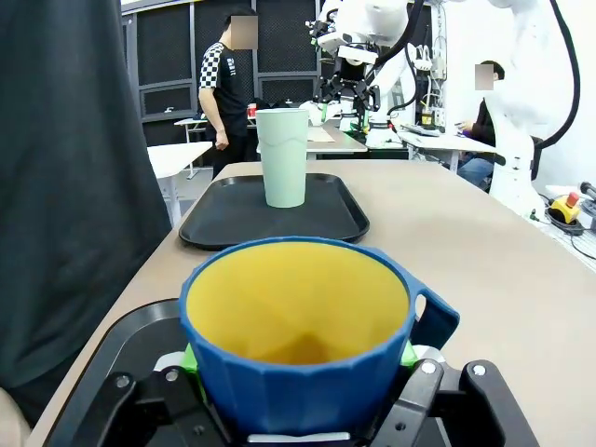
- farther from camera (pixel <53, 273> vs the mug at <298, 335>): Pixel <53, 273>
- farther from viewpoint pixel <283, 330> vs pixel <514, 134>: Pixel <514, 134>
- camera depth of pixel <279, 316>: 143 millimetres
